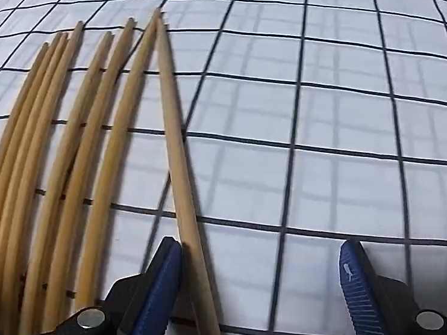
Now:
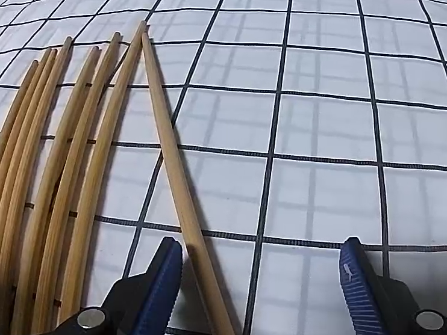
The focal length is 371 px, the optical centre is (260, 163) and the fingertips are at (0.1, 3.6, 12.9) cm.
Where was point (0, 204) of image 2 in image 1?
[9, 190]
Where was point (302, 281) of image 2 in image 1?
[327, 273]
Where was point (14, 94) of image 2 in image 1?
[24, 77]
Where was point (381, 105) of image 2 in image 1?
[400, 100]
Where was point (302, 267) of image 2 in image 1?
[326, 258]
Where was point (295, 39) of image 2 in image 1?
[313, 32]
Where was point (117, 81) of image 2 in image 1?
[132, 67]
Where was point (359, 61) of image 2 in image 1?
[377, 56]
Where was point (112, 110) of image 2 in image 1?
[128, 96]
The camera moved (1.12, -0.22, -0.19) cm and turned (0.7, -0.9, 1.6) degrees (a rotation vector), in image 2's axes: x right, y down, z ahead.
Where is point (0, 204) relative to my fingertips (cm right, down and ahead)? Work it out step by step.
Match in image 1: (9, 190)
Lens distortion: too large to triangulate
Estimated depth ≈ 13.7 cm
Right of the camera ≈ -11.8 cm
Down from the camera ≈ 1.9 cm
From the fingertips = (right, down, depth) - fingertips = (-11.8, 1.9, 13.7) - (0.1, 3.6, 12.9) = (-11.9, -1.7, 0.8) cm
Would closing now pinch that exact spot? no
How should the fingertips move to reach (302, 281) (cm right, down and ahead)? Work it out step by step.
Match in image 1: (327, 273)
Lens distortion: small
With the camera's turn undone = (327, 273) rotated by (-0.7, 0.9, -1.6) degrees = (336, 276)
Disparity in x = 336 - 302 = 34 px
Pixels from centre = 336 - 260 = 76 px
Depth = (focal length * move right - pixels from centre * move ahead) / disparity = (371 * 1.12 - 76 * (-0.19)) / 34 = (415.52 - (-14.44)) / 34 = 429.96 / 34 = 12.6 cm
Right of the camera ≈ 1.5 cm
Down from the camera ≈ 4.2 cm
From the fingertips = (right, down, depth) - fingertips = (1.5, 4.2, 12.6) - (0.1, 3.6, 12.9) = (1.4, 0.6, -0.3) cm
Would closing now pinch that exact spot? yes
